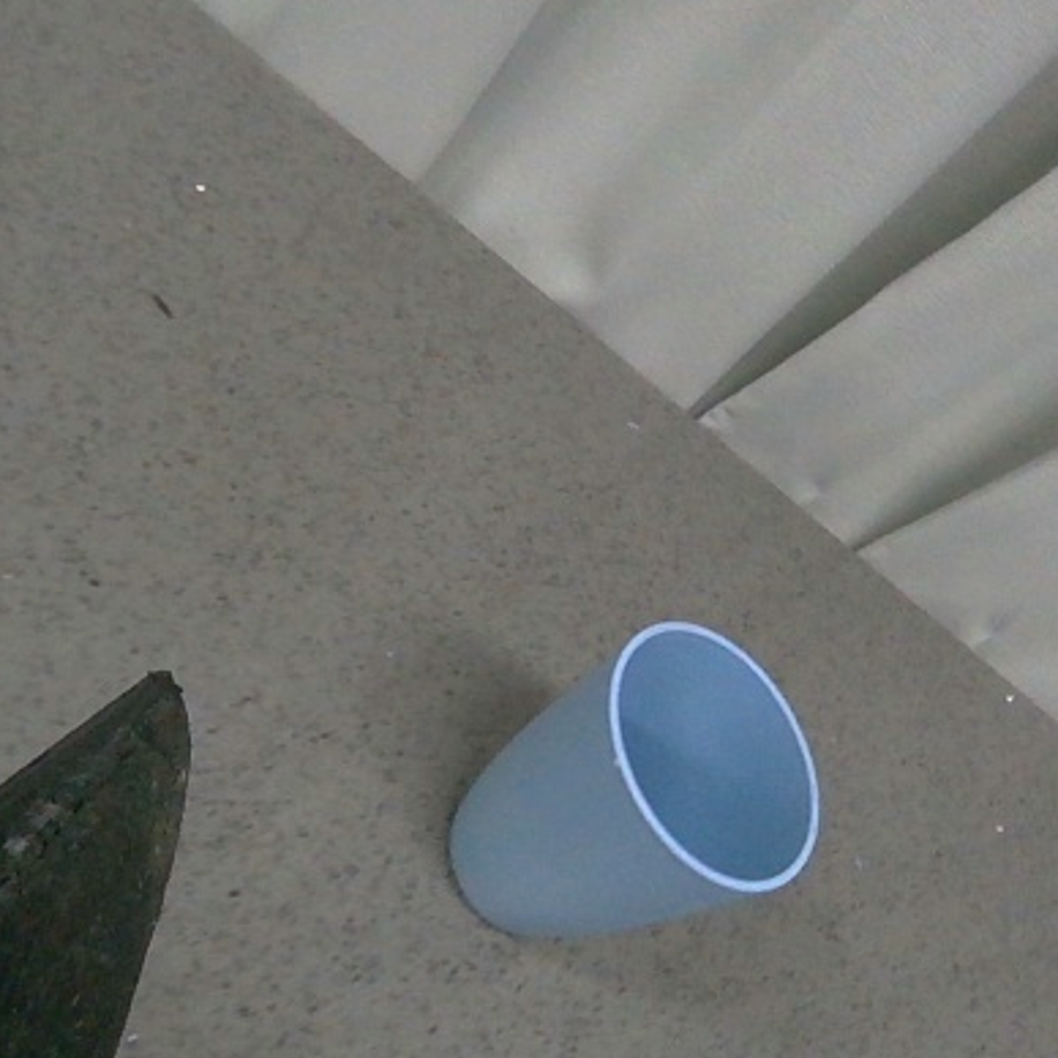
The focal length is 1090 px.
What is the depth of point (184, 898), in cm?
30.4
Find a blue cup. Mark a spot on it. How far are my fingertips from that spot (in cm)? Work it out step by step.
Where the fingertips would meet: at (643, 718), depth ≈ 10.2 cm
Blue cup: at (633, 833), depth ≈ 28.3 cm
Ahead = object depth − fingertip depth = 28.3 − 10.2 = 18.1 cm
Right of the fingertips ≈ 1.6 cm
Down from the fingertips ≈ 6.3 cm
Total distance = √(ahead² + right² + down²) = √(18.1² + 1.6² + 6.3²) = 19.2 cm
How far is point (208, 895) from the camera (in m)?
0.308
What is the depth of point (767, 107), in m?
0.486
